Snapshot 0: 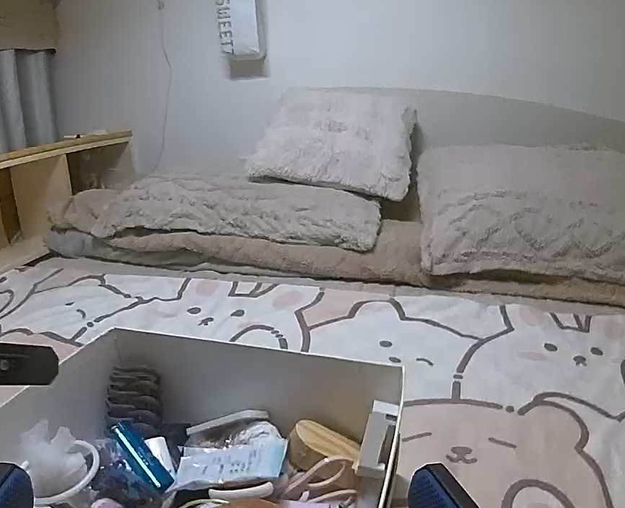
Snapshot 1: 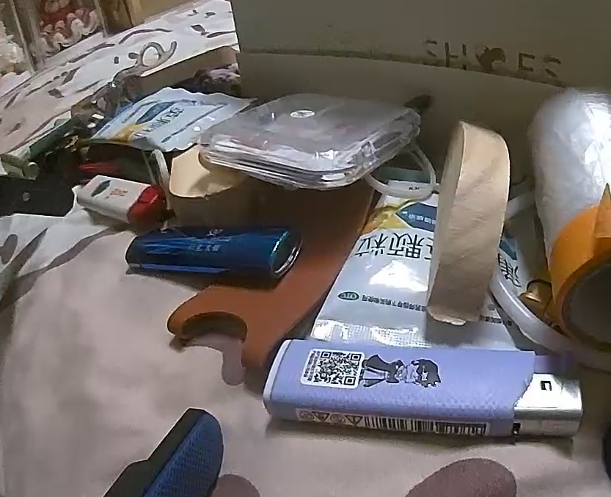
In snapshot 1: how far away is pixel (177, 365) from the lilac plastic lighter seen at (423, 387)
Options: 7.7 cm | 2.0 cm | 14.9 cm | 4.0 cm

7.7 cm

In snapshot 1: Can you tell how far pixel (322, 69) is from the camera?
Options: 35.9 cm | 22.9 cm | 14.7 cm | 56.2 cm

22.9 cm

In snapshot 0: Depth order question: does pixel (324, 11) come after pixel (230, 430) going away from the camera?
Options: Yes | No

Yes

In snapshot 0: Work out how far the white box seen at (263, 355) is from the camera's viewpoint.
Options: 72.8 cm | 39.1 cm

39.1 cm

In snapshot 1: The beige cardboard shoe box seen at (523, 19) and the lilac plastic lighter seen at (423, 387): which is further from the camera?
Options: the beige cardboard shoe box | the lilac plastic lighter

the beige cardboard shoe box

